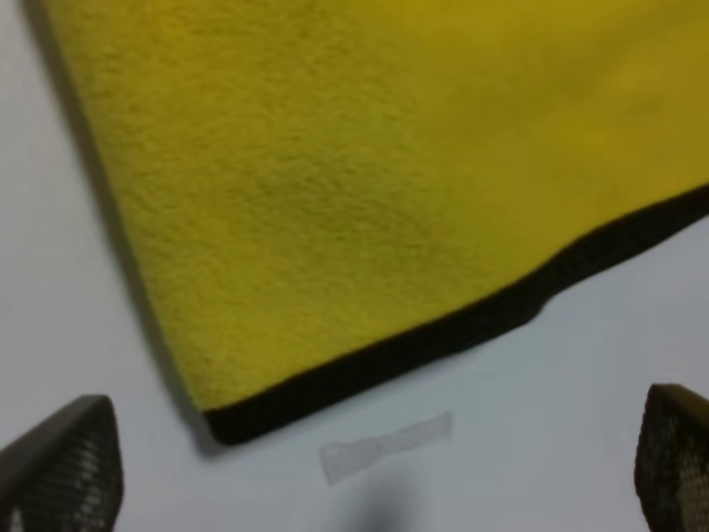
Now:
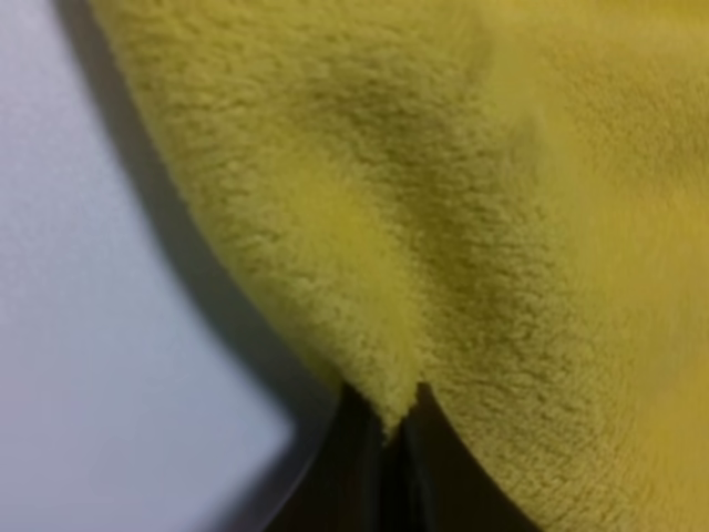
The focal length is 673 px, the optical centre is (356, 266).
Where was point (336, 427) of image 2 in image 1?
on the gripper
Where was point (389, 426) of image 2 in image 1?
moved
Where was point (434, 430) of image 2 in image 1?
on the gripper
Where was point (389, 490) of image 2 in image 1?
on the gripper
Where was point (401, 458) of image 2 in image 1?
on the gripper
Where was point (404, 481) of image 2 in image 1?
on the gripper
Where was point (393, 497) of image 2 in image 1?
on the gripper
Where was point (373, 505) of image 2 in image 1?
on the gripper
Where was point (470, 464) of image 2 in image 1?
on the gripper
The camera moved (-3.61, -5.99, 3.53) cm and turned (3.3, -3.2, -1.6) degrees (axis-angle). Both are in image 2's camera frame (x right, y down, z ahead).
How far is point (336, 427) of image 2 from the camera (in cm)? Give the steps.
Same point in image 1: it moves with the camera, so can't triangulate
Depth ≈ 10.3 cm
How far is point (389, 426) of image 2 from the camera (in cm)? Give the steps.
Same point in image 1: it moved, so can't triangulate
Depth ≈ 10.1 cm
